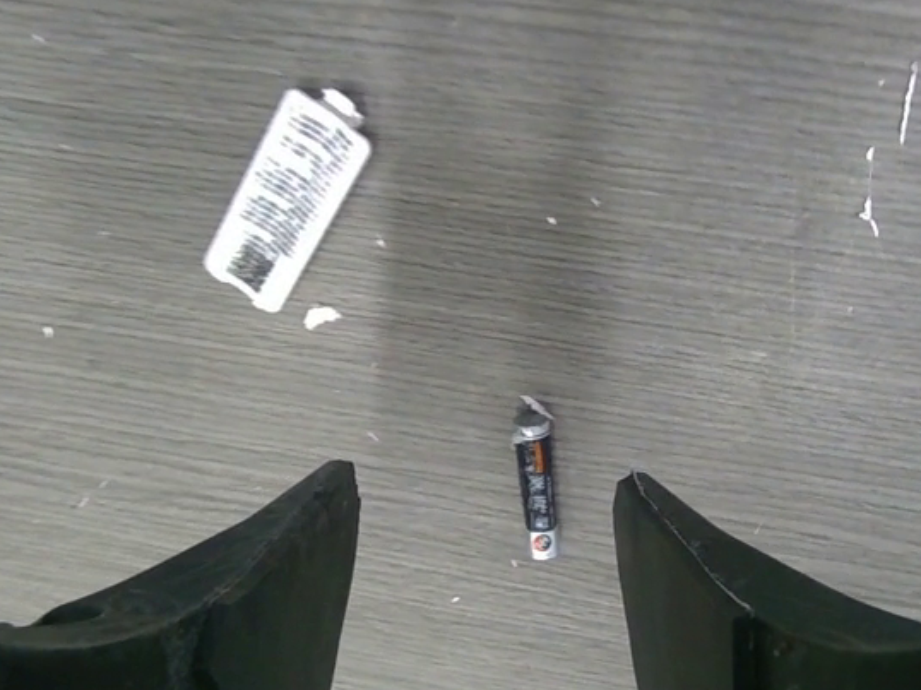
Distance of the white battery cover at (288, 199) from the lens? about 18.7 cm
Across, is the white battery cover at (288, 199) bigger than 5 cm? no
